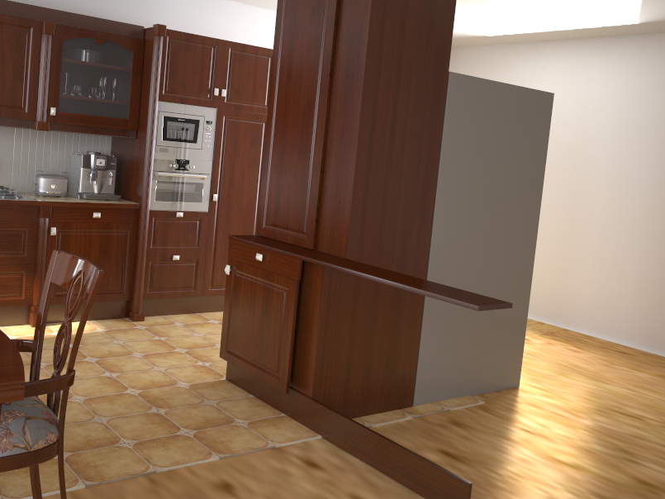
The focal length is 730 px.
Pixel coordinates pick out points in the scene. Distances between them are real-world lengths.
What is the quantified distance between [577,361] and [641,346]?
0.91 m

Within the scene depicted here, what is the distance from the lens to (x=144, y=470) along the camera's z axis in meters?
2.84

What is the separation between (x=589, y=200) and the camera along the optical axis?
6183 mm

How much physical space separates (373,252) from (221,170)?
2.16 metres

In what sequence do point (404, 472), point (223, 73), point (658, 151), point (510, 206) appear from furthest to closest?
point (658, 151), point (223, 73), point (510, 206), point (404, 472)

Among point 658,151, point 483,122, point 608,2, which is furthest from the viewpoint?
point 658,151

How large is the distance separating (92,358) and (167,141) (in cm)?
166

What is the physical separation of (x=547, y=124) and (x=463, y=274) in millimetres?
1052

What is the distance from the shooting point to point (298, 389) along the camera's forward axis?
139 inches

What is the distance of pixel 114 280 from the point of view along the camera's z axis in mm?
4963

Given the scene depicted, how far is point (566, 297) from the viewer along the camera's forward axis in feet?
20.9

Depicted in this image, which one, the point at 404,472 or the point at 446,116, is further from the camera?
the point at 446,116

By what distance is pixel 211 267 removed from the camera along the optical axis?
17.9 feet

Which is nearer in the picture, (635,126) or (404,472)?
(404,472)

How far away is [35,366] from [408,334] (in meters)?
2.18

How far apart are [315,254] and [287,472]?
1.01 m

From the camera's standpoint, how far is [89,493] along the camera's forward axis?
8.65 ft

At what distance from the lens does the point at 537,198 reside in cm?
433

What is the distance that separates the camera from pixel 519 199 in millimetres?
4221

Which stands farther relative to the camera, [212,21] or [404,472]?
[212,21]

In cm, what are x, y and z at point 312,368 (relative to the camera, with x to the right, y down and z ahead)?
(-9, 55, 344)

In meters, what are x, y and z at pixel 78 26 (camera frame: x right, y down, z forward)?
(-1.67, -1.46, 4.63)

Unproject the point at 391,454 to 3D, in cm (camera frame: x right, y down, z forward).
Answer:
(24, 83, 304)
